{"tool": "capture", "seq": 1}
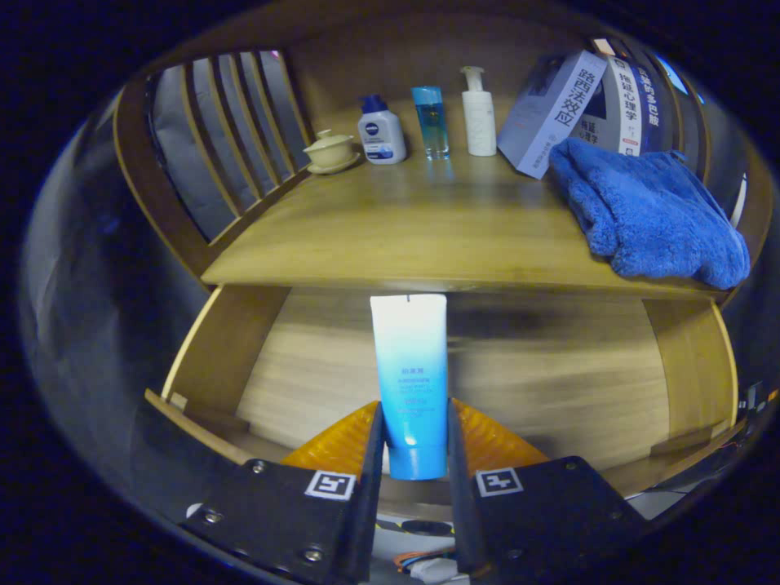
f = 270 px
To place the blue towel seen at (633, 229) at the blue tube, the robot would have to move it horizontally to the left in the image.
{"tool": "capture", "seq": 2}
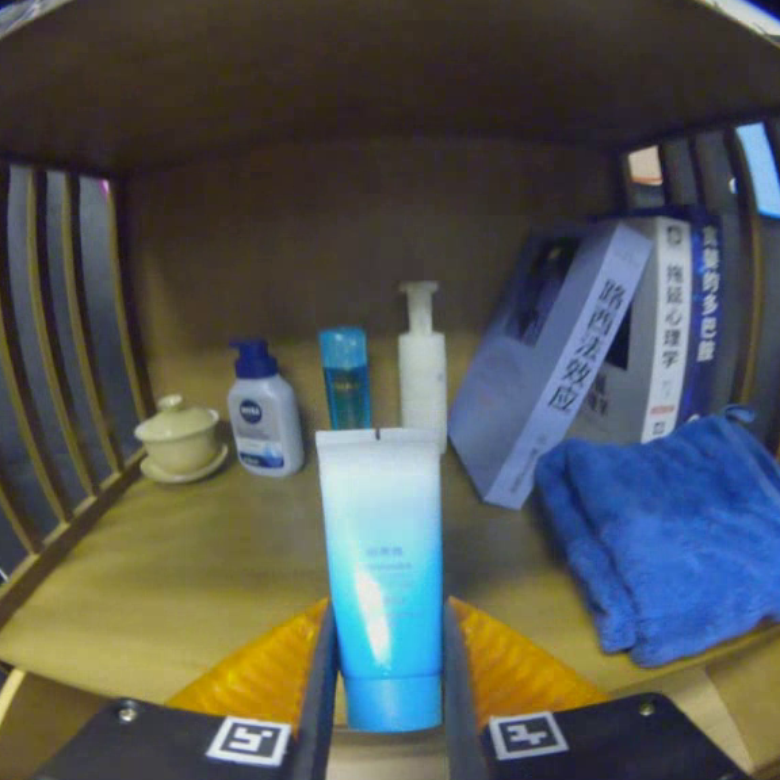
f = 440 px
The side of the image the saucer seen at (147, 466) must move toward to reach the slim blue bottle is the right.
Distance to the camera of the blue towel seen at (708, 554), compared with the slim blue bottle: closer.
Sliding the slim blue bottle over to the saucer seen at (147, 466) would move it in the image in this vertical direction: down.
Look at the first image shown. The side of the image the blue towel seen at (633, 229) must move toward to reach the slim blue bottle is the left.
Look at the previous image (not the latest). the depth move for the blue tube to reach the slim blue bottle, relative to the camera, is farther
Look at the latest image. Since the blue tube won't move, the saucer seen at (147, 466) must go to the right in the image to meet it.
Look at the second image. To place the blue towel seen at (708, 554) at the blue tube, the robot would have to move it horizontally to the left in the image.
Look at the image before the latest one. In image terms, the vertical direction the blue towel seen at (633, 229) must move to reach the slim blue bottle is up.
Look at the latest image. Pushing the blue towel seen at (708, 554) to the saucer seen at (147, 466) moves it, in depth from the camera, farther
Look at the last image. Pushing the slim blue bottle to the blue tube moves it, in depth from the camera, closer
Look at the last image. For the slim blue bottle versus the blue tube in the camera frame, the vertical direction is up.
